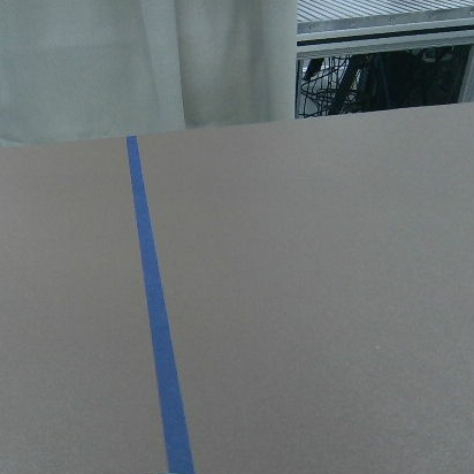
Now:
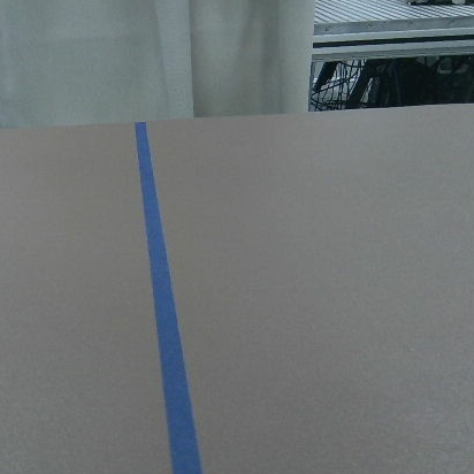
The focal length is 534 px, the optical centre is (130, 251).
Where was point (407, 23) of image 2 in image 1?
[389, 18]
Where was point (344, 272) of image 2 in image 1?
[319, 277]
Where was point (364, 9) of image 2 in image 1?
[347, 5]
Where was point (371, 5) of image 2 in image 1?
[353, 0]
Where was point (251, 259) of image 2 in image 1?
[235, 268]
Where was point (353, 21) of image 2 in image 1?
[336, 18]
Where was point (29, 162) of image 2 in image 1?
[28, 180]
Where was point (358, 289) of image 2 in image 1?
[331, 293]
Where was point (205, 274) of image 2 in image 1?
[194, 284]
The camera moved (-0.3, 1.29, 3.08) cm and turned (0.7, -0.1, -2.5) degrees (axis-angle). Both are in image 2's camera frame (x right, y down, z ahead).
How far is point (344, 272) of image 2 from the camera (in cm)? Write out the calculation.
In image 1: (319, 277)
Lens distortion: small
With the camera's turn undone = (319, 277) rotated by (-0.7, 0.1, 2.5) degrees = (319, 292)
Parallax in x = 319 - 344 = -25 px
Pixels from centre = 319 - 130 = 189 px
Depth = (focal length · move right - pixels from centre · move ahead) / parallax = (534 · (-0.3) - 189 · 3.08) / (-25) = (-160.2 - 582.12) / (-25) = -742.32 / (-25) = 29.7 cm
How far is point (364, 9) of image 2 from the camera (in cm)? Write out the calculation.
In image 1: (347, 5)
Lens distortion: small
With the camera's turn undone = (347, 5) rotated by (-0.7, 0.1, 2.5) degrees = (357, 22)
Parallax in y = 22 - 9 = 13 px
Pixels from centre = 22 - 251 = -229 px
Depth = (focal length · move down - pixels from centre · move ahead) / parallax = (534 · 1.29 - (-229) · 3.08) / 13 = (688.86 - (-705.32)) / 13 = 1394.18 / 13 = 107.2 cm
